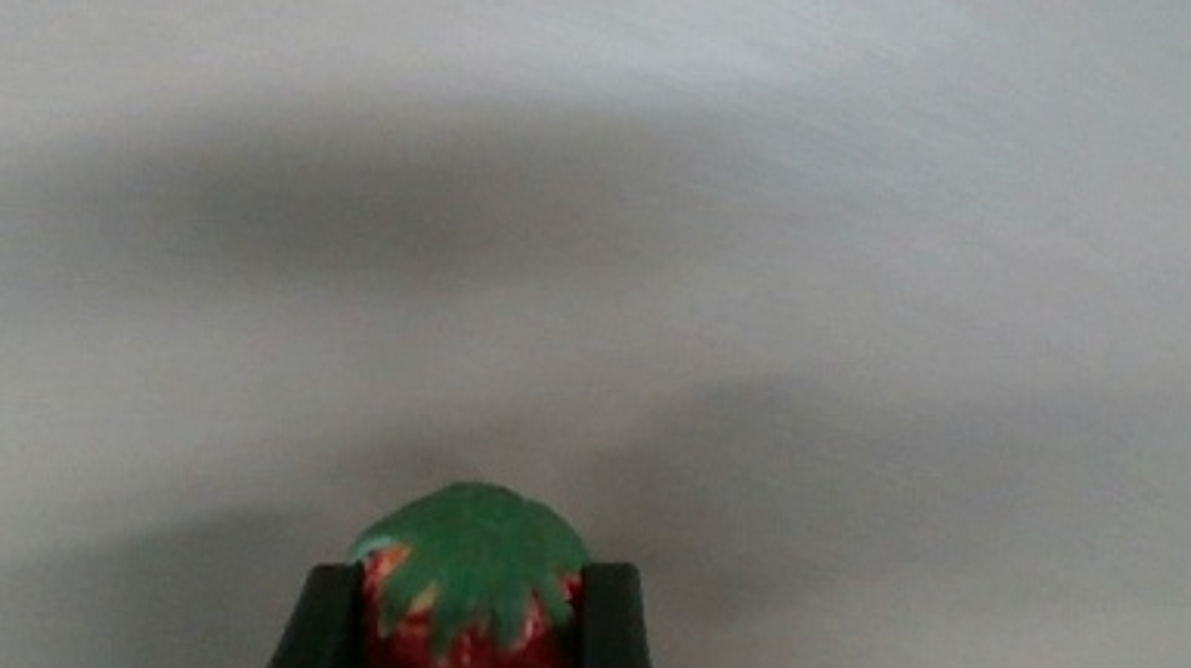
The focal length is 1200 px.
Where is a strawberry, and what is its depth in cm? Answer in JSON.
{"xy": [468, 626], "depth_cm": 13.8}
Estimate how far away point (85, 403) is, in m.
0.186
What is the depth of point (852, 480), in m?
0.184
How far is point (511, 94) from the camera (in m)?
0.181
